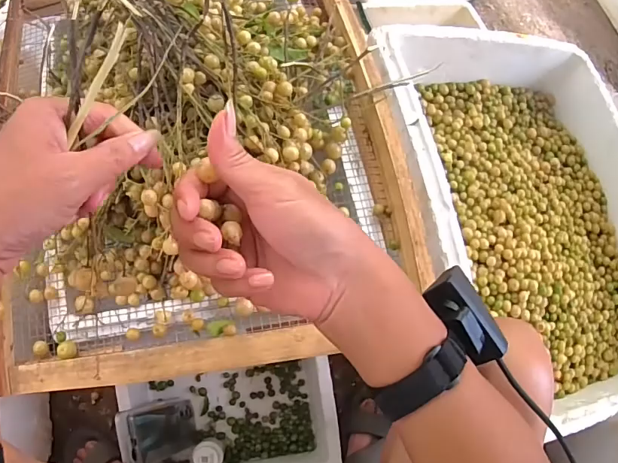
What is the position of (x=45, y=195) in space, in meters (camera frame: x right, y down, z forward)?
(-0.126, -0.021, 0.199)

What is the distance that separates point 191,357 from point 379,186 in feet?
0.92

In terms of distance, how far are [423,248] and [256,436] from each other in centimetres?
41.2

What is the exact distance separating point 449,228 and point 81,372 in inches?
17.24

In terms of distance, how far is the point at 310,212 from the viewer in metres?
0.26

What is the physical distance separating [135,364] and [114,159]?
239 mm

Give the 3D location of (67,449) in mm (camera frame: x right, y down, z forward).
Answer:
(-383, 353, 612)

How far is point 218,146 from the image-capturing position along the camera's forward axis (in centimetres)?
25.2

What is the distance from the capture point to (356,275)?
0.27 meters

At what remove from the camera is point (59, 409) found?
25.77 inches

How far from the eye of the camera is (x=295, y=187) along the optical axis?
0.849ft

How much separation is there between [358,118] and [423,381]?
36.4cm

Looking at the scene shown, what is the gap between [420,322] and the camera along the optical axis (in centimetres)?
27.7

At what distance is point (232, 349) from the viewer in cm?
41.4

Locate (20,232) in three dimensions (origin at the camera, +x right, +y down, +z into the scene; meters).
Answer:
(-0.141, -0.003, 0.196)

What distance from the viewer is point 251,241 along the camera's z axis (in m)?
0.29

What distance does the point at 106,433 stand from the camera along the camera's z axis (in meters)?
0.64
